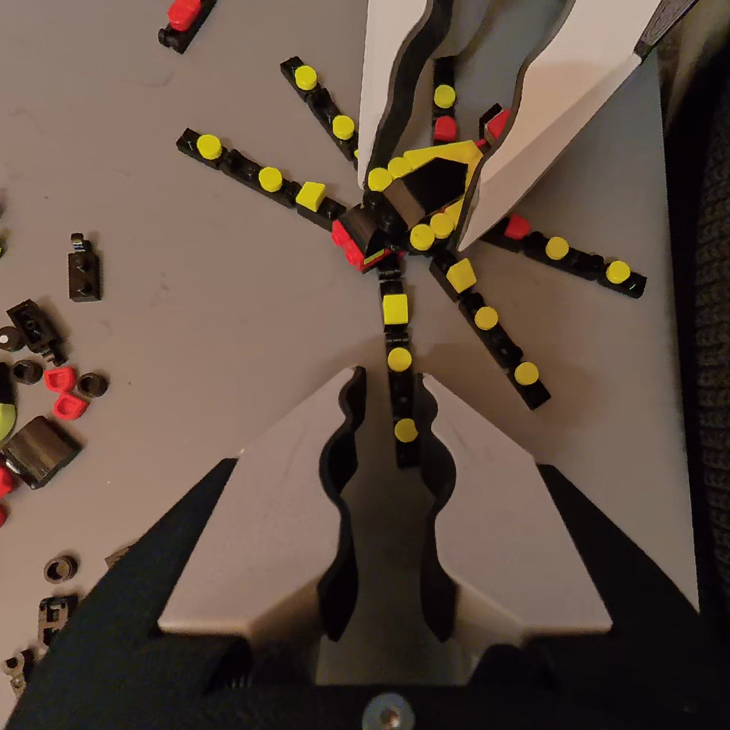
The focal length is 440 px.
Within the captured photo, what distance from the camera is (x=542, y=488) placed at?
0.08 metres

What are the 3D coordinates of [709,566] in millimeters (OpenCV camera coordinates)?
(124, 73, 140)

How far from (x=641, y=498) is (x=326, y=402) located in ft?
0.39

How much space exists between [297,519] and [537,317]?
12.4cm

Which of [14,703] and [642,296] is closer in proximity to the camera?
[14,703]

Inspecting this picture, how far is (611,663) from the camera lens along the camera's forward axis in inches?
2.05

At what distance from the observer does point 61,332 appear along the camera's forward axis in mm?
157

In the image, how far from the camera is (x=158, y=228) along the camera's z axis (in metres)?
0.17

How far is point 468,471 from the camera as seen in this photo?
3.52 inches

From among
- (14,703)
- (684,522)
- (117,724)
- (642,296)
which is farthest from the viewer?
(642,296)

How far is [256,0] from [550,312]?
17.0cm

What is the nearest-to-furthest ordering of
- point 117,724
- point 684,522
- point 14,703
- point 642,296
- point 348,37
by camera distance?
point 117,724 → point 14,703 → point 684,522 → point 642,296 → point 348,37

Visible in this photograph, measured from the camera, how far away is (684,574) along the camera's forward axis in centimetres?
13.7

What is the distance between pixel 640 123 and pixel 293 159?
0.14m

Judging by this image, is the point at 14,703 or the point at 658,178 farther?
the point at 658,178

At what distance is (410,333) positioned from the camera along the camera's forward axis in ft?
0.53

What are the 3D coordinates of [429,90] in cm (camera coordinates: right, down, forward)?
(2.8, -10.8, 19.1)

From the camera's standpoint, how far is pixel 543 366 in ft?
0.52

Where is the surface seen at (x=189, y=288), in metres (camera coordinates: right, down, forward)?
(-0.060, -0.025, 0.163)

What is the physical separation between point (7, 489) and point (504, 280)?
0.581ft

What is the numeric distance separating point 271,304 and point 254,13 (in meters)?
0.12

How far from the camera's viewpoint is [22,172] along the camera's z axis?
0.568 ft
